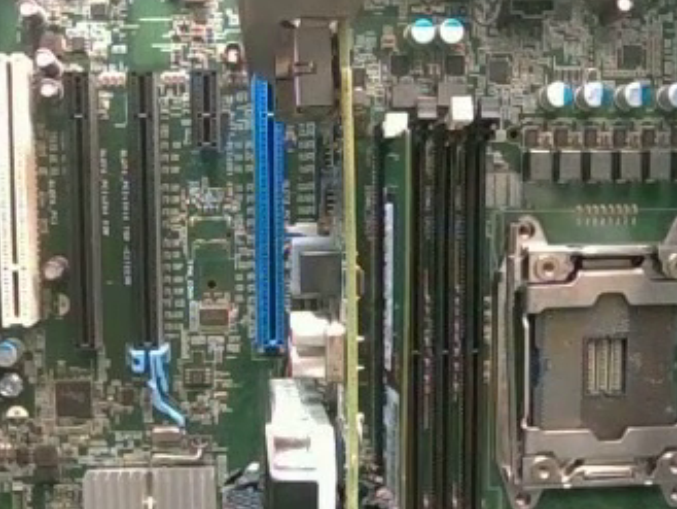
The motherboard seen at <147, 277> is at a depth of 10.4 in.
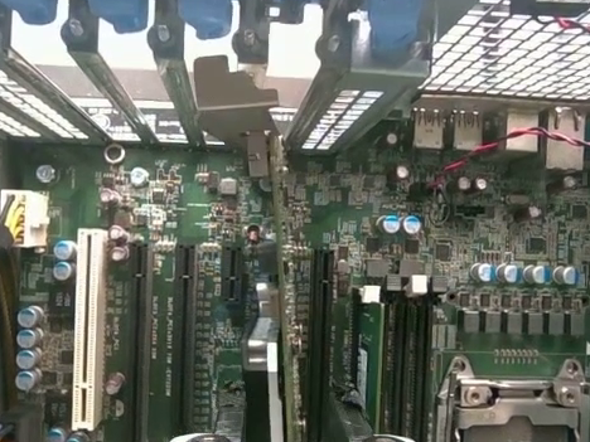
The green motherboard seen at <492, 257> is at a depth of 9.4 in.
